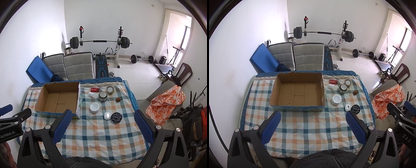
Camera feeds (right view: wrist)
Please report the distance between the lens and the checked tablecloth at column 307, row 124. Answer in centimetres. 46.6 centimetres or so.
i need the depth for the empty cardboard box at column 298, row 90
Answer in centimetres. Looks like 60.2 centimetres.
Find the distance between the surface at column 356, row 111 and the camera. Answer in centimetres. Depth: 49.1 centimetres.
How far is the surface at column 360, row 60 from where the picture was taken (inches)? Approximately 82.6 inches.
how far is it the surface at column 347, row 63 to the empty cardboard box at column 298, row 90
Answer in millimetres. About 1850 millimetres, straight-line.
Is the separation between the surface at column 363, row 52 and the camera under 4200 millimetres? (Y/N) Y
